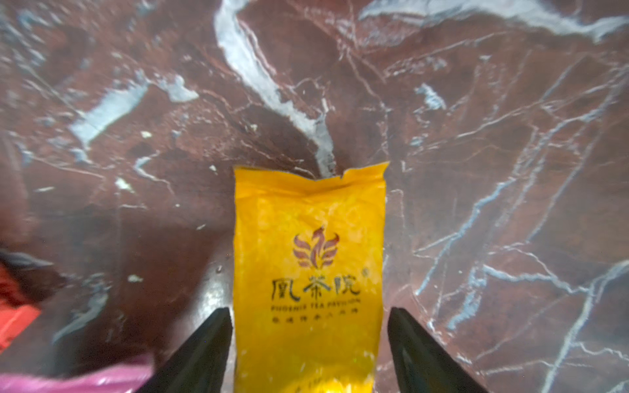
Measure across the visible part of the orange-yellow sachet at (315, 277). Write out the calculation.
Actual size ~ 5.1 cm
Opposite edges: (234, 277), (381, 278)
Apparent size = sqrt((381 - 234)**2 + (278 - 277)**2) = 147 px
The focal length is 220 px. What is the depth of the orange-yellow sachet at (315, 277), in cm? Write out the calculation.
Depth = focal length * actual size / apparent size = 220 * 5.1 / 147 = 7.6 cm
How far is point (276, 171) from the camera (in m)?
0.098
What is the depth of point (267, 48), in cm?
8.8
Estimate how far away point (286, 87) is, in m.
0.092
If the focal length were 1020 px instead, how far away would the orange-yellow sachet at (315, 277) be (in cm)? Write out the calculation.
Depth = focal length * actual size / apparent size = 1020 * 5.1 / 147 = 35.4 cm
